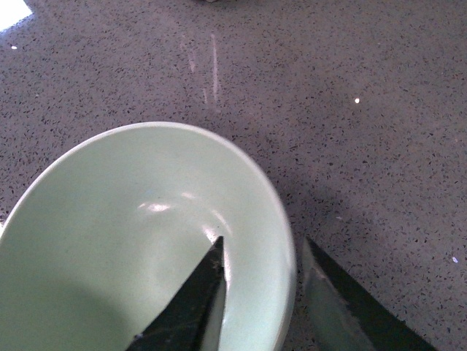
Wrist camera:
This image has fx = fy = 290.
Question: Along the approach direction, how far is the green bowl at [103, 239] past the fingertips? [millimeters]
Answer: 57

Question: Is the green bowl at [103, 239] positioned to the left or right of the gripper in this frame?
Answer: left

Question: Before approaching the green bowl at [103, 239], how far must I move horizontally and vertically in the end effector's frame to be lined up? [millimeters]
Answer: left by 87 and down by 49

